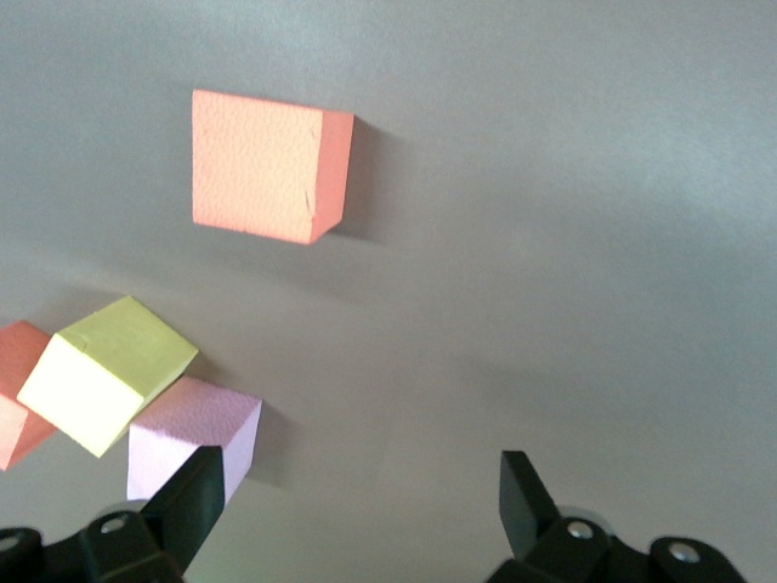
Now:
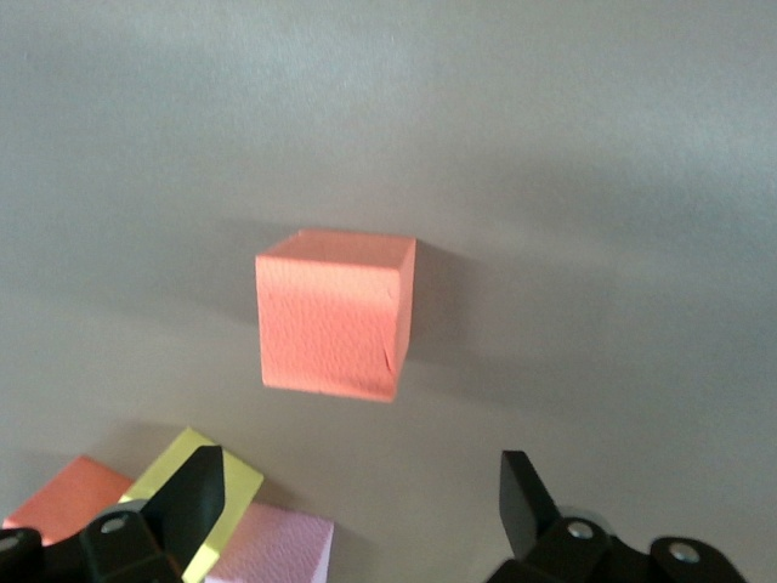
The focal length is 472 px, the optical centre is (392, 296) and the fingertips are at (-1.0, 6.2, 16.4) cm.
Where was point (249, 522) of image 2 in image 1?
[179, 390]
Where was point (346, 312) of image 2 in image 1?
[272, 150]
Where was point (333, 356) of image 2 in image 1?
[258, 194]
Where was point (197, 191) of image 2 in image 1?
[147, 52]
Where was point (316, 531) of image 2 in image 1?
[243, 404]
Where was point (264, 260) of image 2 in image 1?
[200, 94]
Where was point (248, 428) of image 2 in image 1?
[184, 299]
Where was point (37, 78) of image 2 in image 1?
out of view
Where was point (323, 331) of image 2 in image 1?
[250, 169]
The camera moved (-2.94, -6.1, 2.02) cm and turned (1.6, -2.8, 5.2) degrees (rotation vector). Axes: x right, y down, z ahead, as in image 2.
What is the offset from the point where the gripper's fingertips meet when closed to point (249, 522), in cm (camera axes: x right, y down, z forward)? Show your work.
In image 1: (179, 390)
Lens distortion: small
With the camera's turn undone = (179, 390) rotated by (-1.6, 2.8, -5.2) degrees = (215, 419)
Disparity in y = 419 - 522 = -103 px
Pixels from centre = 419 - 296 = 123 px
Depth = (focal length * move down - pixels from centre * move ahead) / disparity = (472 * (-6.1) - 123 * 2.02) / (-103) = (-2879.2 - 248.46) / (-103) = -3127.66 / (-103) = 30.4 cm
Right of the camera ~ -9.3 cm
Down from the camera ~ 14.7 cm
From the fingertips = (right, down, depth) - fingertips = (-9.3, 14.7, 30.4) - (-1.0, 6.2, 16.4) = (-8.3, 8.5, 14.0) cm
Is that point where the fingertips would close? no
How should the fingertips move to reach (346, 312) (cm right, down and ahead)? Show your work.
In image 1: (272, 150)
Lens distortion: small
With the camera's turn undone = (272, 150) rotated by (-1.6, 2.8, -5.2) degrees = (285, 176)
Disparity in y = 176 - 312 = -136 px
Pixels from centre = 176 - 296 = -120 px
Depth = (focal length * move down - pixels from centre * move ahead) / disparity = (472 * (-6.1) - (-120) * 2.02) / (-136) = (-2879.2 - (-242.4)) / (-136) = -2636.8 / (-136) = 19.4 cm
Right of the camera = (x - centre x) * depth / focal length = (346 - 392) * 19.4 / 472 = -1.9 cm
Down from the camera = (y - centre y) * depth / focal length = (312 - 296) * 19.4 / 472 = 0.7 cm
From the fingertips = (right, down, depth) - fingertips = (-1.9, 0.7, 19.4) - (-1.0, 6.2, 16.4) = (-0.9, -5.5, 3.0) cm
Is that point where the fingertips would close? no
